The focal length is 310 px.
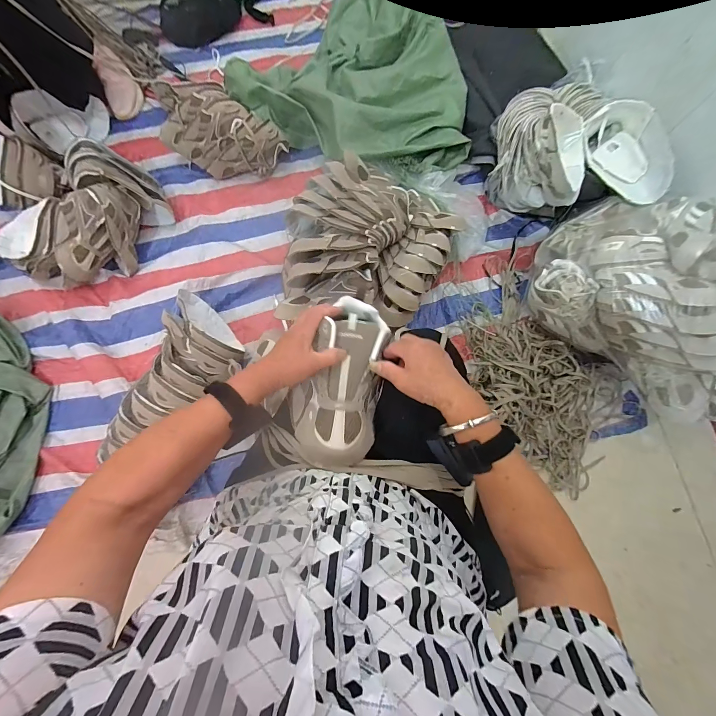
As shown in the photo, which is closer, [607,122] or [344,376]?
[344,376]

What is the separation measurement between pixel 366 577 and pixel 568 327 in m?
0.826

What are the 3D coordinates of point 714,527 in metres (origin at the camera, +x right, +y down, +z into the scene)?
(0.921, 0.439, 0.812)

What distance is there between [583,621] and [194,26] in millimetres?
1766

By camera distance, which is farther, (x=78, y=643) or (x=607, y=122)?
(x=607, y=122)

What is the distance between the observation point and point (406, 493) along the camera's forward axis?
400mm

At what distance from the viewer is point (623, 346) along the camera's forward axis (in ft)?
2.397

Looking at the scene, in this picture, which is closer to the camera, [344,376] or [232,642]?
[232,642]

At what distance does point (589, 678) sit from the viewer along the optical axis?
200mm

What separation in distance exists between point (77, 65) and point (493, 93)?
1273 millimetres

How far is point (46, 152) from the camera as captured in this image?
91.7cm

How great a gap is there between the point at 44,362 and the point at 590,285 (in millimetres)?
1406

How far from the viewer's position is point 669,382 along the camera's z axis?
70.7 centimetres

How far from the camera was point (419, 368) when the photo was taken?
36.8cm

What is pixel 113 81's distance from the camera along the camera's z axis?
100.0 cm

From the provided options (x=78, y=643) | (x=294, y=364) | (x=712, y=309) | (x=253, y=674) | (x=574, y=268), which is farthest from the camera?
(x=574, y=268)

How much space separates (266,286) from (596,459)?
1.030m

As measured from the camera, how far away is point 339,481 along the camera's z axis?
383 mm

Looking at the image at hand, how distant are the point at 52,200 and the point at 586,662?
1261 millimetres

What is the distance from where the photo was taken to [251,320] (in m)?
0.876

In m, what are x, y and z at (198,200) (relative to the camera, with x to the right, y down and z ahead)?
(-0.495, -0.487, 0.972)

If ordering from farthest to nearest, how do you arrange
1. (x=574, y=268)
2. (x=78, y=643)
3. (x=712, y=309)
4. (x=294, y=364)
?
(x=574, y=268), (x=712, y=309), (x=294, y=364), (x=78, y=643)

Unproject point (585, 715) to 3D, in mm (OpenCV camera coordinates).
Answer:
(132, 207, 182)
